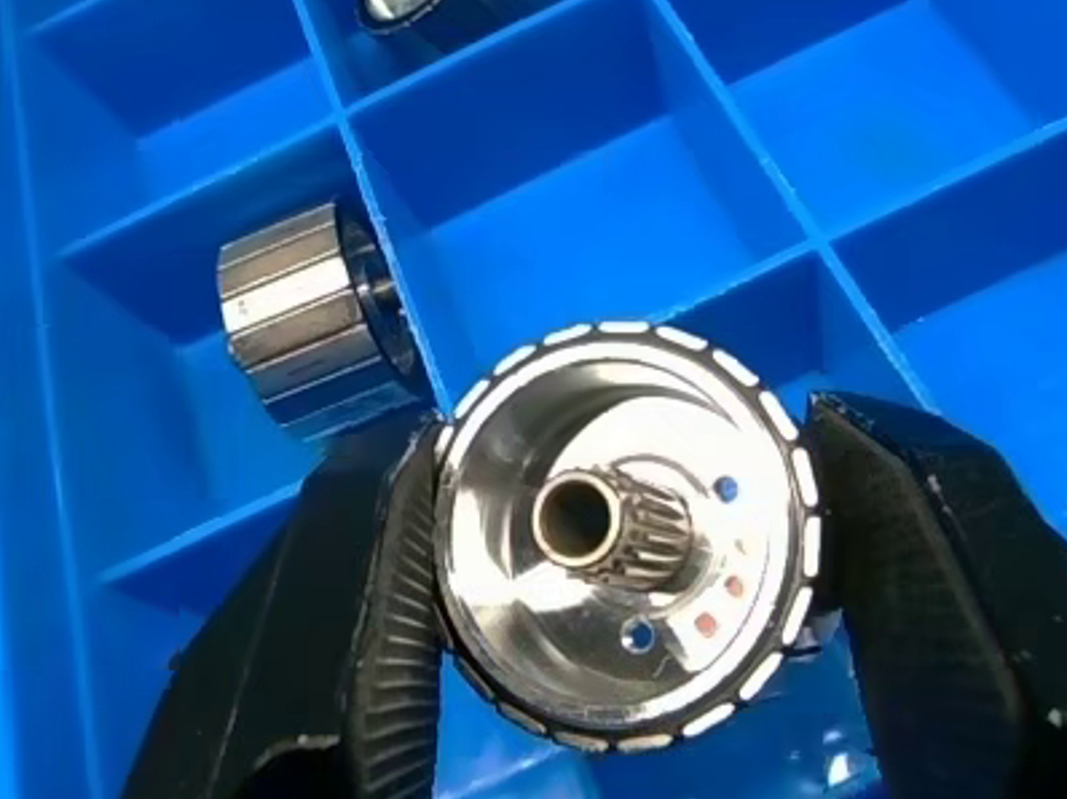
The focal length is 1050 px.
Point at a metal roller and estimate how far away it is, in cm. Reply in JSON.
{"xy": [625, 510], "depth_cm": 9.5}
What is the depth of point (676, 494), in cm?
10.2
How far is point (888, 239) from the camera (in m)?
0.134
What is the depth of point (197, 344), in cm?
18.4
